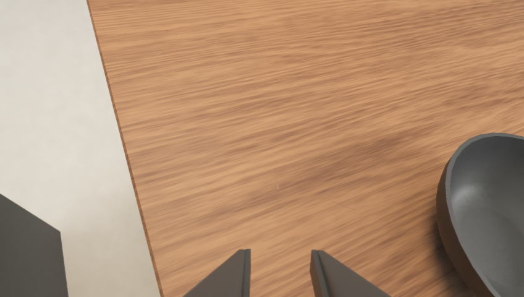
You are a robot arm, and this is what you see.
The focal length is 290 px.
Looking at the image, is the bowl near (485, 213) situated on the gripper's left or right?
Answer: Right
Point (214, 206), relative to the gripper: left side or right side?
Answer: Left
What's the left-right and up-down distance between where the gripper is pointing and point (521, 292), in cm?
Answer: 16.5 centimeters to the right / 6.6 centimeters down
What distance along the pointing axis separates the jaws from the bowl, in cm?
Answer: Approximately 8.6 centimeters
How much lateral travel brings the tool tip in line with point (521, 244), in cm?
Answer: 18.2 centimeters to the right
